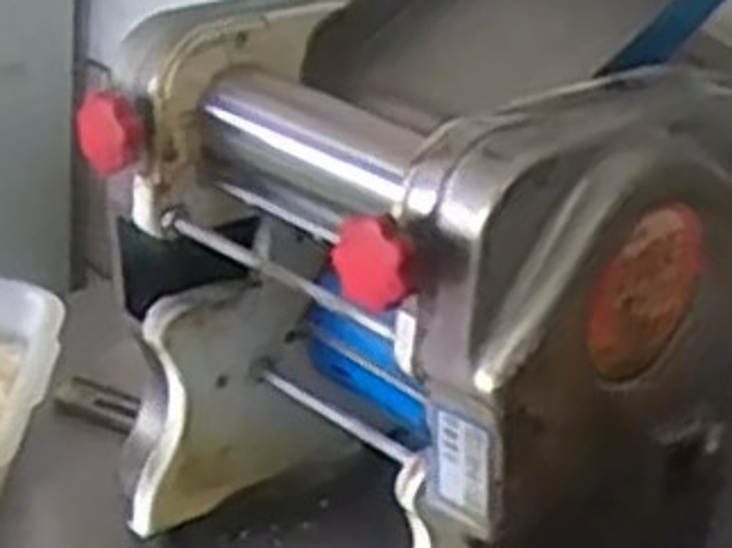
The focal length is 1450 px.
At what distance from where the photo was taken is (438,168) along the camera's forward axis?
685mm

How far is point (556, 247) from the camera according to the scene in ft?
2.274

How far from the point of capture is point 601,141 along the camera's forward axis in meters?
0.716

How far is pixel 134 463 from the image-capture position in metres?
0.961

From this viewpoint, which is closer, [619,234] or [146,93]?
[619,234]

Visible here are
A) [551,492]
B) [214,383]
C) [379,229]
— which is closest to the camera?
[379,229]

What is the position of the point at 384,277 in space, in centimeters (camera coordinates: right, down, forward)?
(0.8, 0.1, 65.5)

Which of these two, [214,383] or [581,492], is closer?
[581,492]

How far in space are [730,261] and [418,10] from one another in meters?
0.247

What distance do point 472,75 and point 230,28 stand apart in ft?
0.513

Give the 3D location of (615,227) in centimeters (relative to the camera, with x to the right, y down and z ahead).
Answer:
(11.8, -2.2, 70.5)

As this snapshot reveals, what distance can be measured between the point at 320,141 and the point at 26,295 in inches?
13.57

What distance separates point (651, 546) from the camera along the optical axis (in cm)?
87.6

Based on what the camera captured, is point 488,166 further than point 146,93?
No

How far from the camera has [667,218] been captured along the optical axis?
29.04 inches

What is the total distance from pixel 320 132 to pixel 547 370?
23.9cm

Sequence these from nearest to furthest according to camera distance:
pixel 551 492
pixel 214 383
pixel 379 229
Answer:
pixel 379 229 < pixel 551 492 < pixel 214 383

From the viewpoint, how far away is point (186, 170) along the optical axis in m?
0.848

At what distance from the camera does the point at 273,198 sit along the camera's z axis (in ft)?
2.762

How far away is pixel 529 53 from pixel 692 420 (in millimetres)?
241

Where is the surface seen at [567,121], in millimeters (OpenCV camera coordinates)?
(98, -75, 720)

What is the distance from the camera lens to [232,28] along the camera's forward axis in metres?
0.846

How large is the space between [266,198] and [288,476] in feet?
0.857
